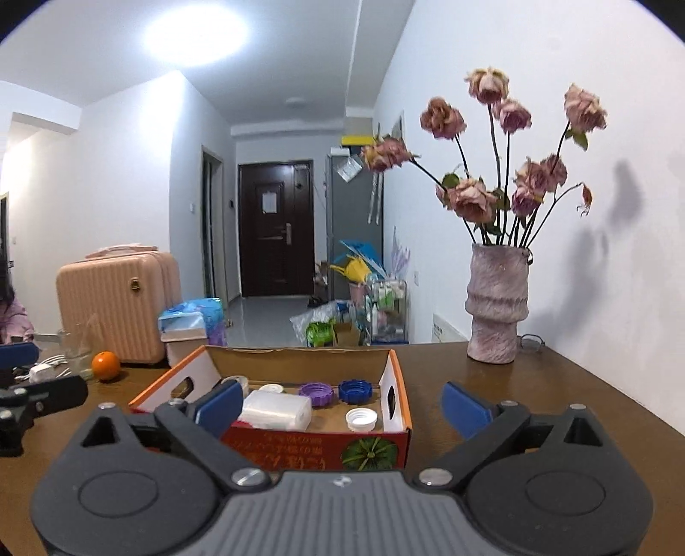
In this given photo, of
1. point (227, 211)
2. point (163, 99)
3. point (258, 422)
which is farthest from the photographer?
point (227, 211)

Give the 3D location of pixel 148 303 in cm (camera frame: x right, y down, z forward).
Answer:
(-39.1, -1.1, 55.0)

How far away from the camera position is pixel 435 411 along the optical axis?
0.451 m

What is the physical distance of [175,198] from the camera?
2.582 meters

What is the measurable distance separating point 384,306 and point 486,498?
6.922 feet

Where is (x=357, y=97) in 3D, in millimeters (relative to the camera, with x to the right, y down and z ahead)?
(146, -2396, 3035)

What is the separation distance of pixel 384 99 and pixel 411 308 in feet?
6.777

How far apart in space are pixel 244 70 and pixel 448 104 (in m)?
3.120

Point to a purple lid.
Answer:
(315, 392)

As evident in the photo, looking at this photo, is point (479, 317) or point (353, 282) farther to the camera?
point (353, 282)

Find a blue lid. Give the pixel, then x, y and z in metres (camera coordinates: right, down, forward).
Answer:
[353,390], at (0.014, 0.125, 0.478)

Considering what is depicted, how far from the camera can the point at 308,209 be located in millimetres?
4693

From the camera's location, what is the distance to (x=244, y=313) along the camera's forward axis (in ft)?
13.192

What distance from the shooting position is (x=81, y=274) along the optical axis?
0.514 meters

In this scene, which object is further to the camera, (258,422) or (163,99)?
(163,99)

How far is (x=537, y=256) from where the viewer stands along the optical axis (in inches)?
28.70

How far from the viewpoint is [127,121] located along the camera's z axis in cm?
219.9

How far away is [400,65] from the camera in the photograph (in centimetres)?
188.0

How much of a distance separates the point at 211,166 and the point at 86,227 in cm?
187.0
